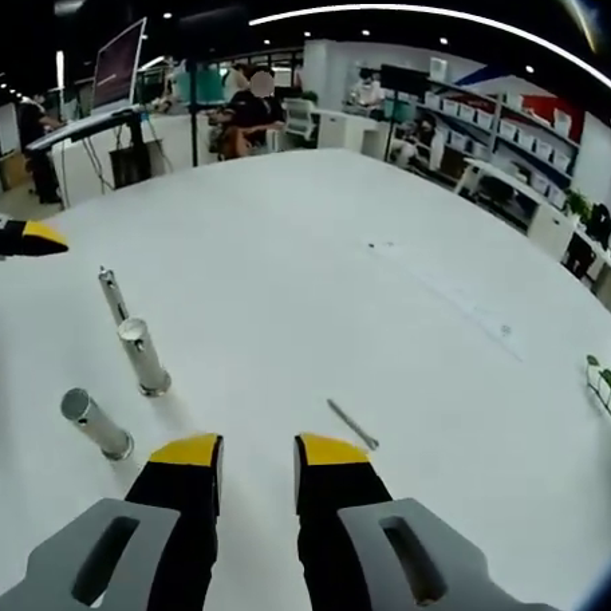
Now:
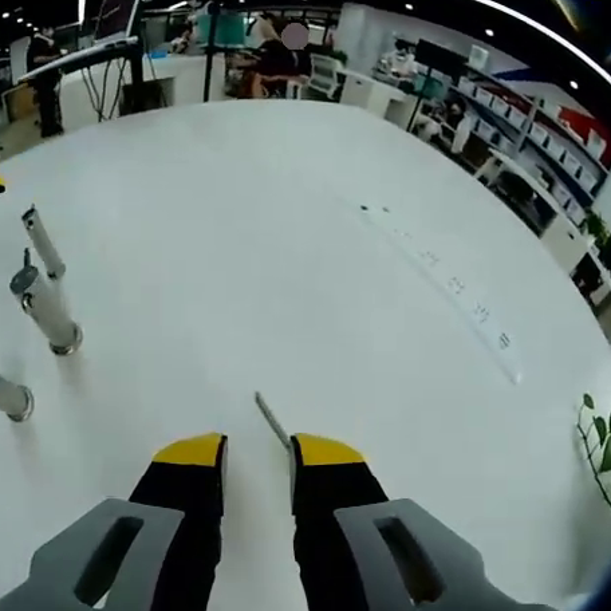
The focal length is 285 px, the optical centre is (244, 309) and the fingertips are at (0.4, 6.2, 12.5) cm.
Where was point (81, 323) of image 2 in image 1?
[166, 368]
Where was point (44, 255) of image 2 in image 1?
[118, 312]
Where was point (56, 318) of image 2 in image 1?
[154, 362]
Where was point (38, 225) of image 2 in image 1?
[115, 286]
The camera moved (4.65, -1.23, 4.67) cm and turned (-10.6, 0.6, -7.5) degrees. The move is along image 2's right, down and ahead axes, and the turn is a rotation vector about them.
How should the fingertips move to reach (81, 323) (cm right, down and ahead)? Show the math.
Same point in image 1: (166, 368)
Lens distortion: too large to triangulate
Estimated depth: about 17.5 cm
Right of the camera: about -11.4 cm
Down from the camera: about 1.0 cm
From the fingertips = (right, down, depth) - fingertips = (-11.4, 1.0, 17.5) - (0.4, 6.2, 12.5) = (-11.8, -5.2, 5.0) cm
Between the fingers? no
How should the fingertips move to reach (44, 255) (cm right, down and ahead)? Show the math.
Same point in image 1: (118, 312)
Lens distortion: too large to triangulate
Estimated depth: about 18.2 cm
Right of the camera: about -15.9 cm
Down from the camera: about -4.3 cm
From the fingertips = (right, down, depth) - fingertips = (-15.9, -4.3, 18.2) - (0.4, 6.2, 12.5) = (-16.3, -10.5, 5.7) cm
Between the fingers? no
